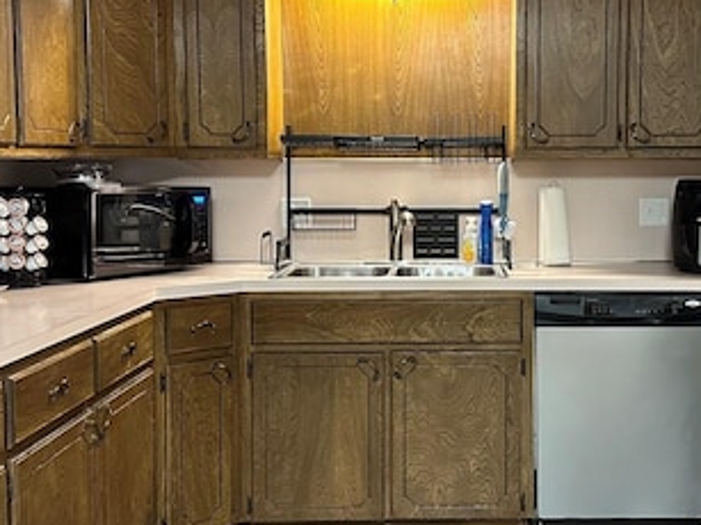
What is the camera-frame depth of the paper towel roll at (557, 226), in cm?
402.3
